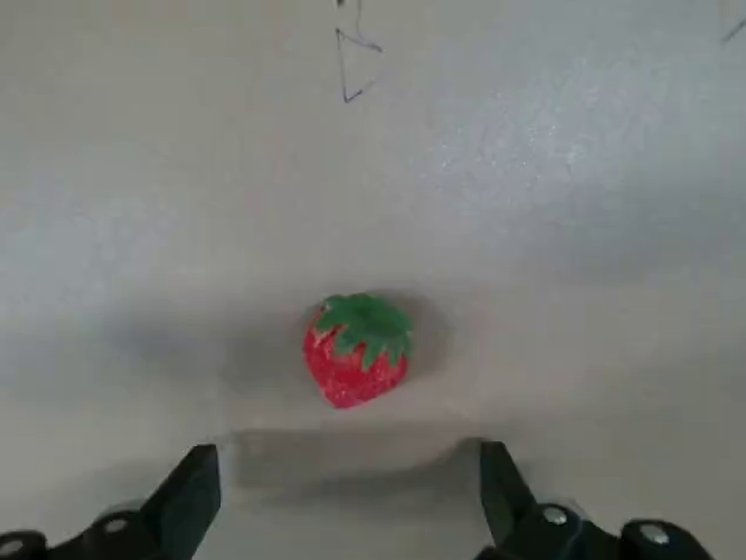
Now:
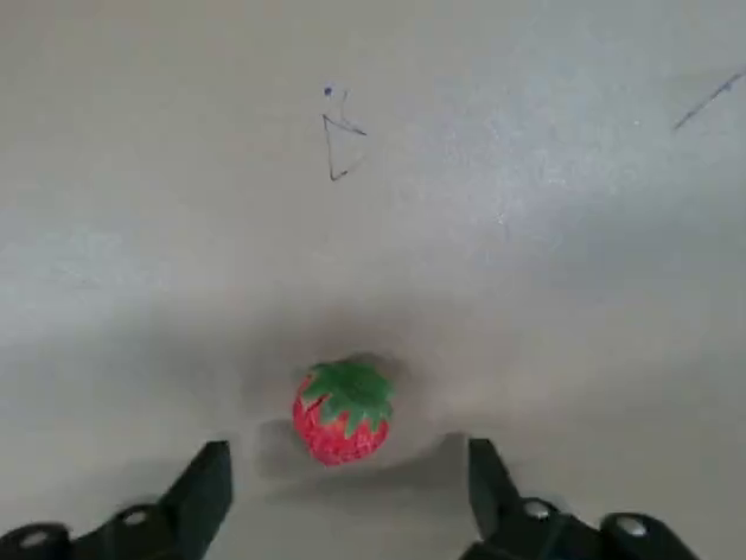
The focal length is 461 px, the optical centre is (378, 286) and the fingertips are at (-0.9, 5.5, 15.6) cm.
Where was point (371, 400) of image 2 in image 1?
[390, 331]
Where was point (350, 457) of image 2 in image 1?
[366, 395]
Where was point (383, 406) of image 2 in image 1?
[403, 340]
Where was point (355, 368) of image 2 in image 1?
[371, 300]
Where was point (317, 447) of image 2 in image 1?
[330, 386]
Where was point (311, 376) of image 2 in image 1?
[324, 309]
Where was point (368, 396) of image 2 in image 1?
[386, 328]
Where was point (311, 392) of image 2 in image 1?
[325, 323]
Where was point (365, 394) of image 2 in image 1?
[384, 325]
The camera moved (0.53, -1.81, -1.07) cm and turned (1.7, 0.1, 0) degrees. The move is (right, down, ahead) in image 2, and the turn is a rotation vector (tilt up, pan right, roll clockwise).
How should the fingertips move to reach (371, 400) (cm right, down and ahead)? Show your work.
Match in image 1: (390, 331)
Lens distortion: small
Without the rotation = (390, 331) rotated by (-1.7, -0.1, 0) degrees = (389, 345)
Shift in y = 345 - 400 = -55 px
Pixels from centre = 345 - 286 = 59 px
Depth = (focal length * move down - pixels from centre * move ahead) / shift = (461 * (-1.81) - 59 * (-1.07)) / (-55) = (-834.41 - (-63.13)) / (-55) = -771.28 / (-55) = 14.0 cm
Right of the camera = (x - centre x) * depth / focal length = (371 - 378) * 14.0 / 461 = -0.2 cm
Down from the camera = (y - centre y) * depth / focal length = (400 - 286) * 14.0 / 461 = 3.5 cm
From the fingertips = (right, down, depth) - fingertips = (-0.2, 3.5, 14.0) - (-0.9, 5.5, 15.6) = (0.7, -2.0, -1.6) cm
If I closed now, would that point be between the fingertips? no
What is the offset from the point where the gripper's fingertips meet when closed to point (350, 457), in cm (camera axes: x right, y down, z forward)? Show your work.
Match in image 1: (366, 395)
Lens distortion: small
Without the rotation = (366, 395) rotated by (-1.7, -0.1, 0) degrees = (365, 410)
Shift in y = 410 - 457 = -47 px
Pixels from centre = 410 - 286 = 124 px
Depth = (focal length * move down - pixels from centre * move ahead) / shift = (461 * (-1.81) - 124 * (-1.07)) / (-47) = (-834.41 - (-132.68)) / (-47) = -701.73 / (-47) = 14.9 cm
Right of the camera = (x - centre x) * depth / focal length = (350 - 378) * 14.9 / 461 = -0.9 cm
Down from the camera = (y - centre y) * depth / focal length = (457 - 286) * 14.9 / 461 = 5.5 cm
From the fingertips = (right, down, depth) - fingertips = (-0.9, 5.5, 14.9) - (-0.9, 5.5, 15.6) = (0.0, 0.0, -0.7) cm
If I closed now, would that point be between the fingertips? yes
